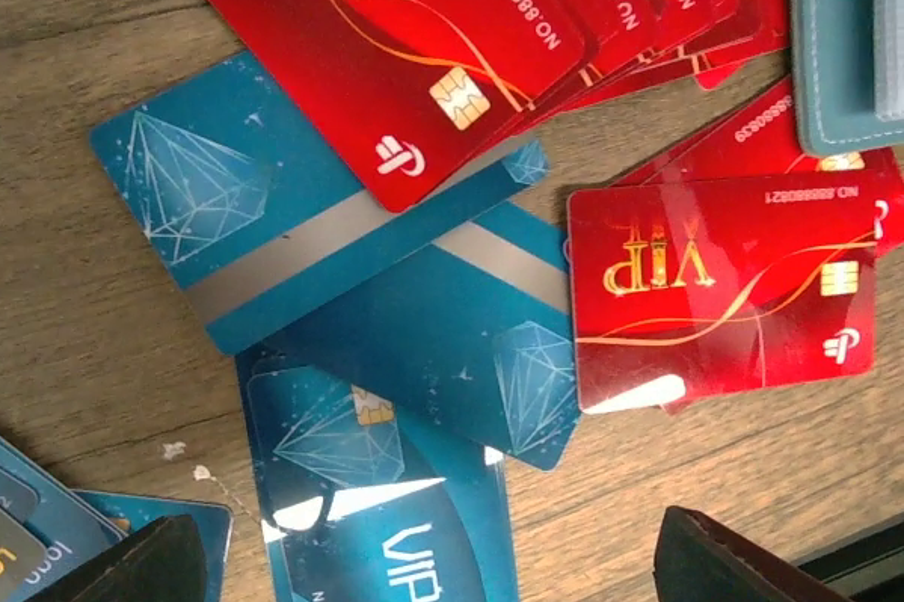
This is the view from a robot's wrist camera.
If the blue card at [255, 215] were in the middle of the frame, which direction, right or left, would the camera turn to put the top red card at [412, 79] there instead?
right
If the items were listed from top to bottom as they appear in the image, would the top red card at [412, 79] come after the blue card at [255, 215]?
no
If a box is put right beside the blue card at [255, 215] on its left-hand side in the picture, is it horizontally closer to the gold chip at [456, 92] than the blue card at [255, 215] is?
no
